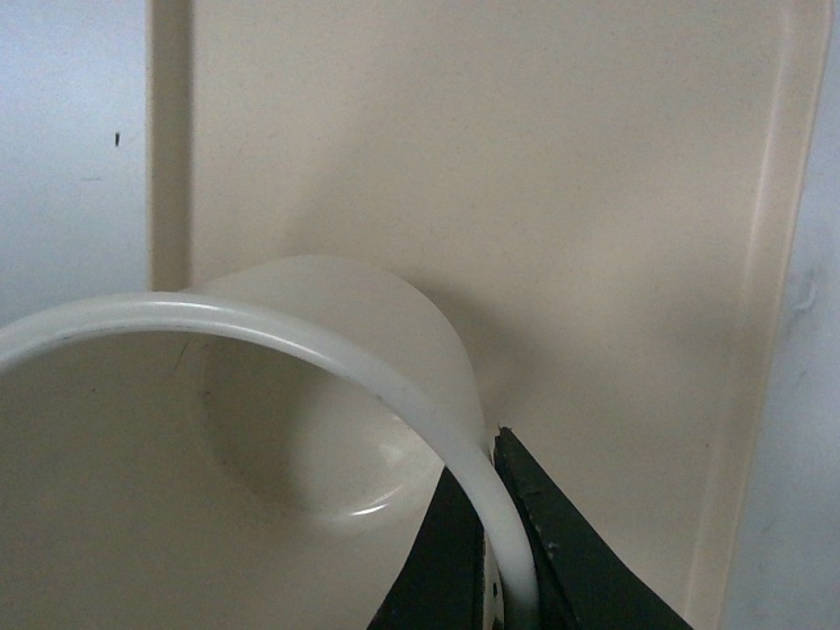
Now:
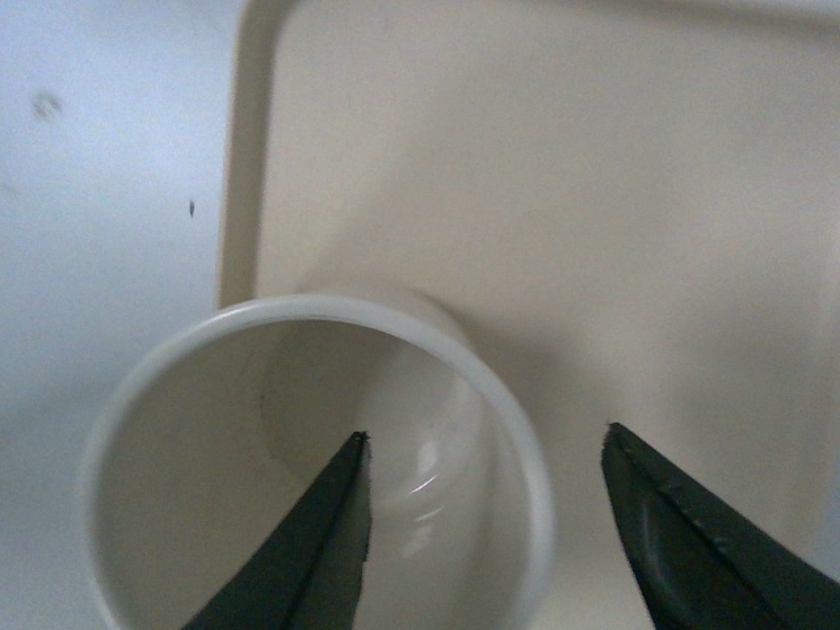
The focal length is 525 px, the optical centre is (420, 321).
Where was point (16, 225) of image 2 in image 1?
out of view
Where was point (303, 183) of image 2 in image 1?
[233, 106]
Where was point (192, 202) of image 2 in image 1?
[116, 132]
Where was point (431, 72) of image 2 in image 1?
out of view
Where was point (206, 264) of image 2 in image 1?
[136, 197]
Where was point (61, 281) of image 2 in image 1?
out of view
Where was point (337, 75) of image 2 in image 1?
out of view
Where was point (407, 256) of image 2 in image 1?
[346, 179]
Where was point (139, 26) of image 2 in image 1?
out of view
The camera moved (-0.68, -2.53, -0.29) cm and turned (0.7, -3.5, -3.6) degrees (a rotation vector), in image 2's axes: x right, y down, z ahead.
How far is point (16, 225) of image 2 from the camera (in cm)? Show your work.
Match in image 1: out of view, so can't triangulate
Estimated depth ≈ 18.4 cm
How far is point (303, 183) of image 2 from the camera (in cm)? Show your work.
Match in image 1: (233, 106)
Lens distortion: small
With the camera's turn undone = (233, 106) rotated by (-0.7, 3.5, 3.6) degrees = (282, 107)
Disparity in y = 107 − 183 = -76 px
Pixels from centre = 107 − 321 = -214 px
Depth = (focal length × move down − pixels from centre × move ahead) ÷ disparity = (525 × (-2.53) − (-214) × (-0.29)) ÷ (-76) = (-1328.25 − 62.06) ÷ (-76) = -1390.31 ÷ (-76) = 18.3 cm
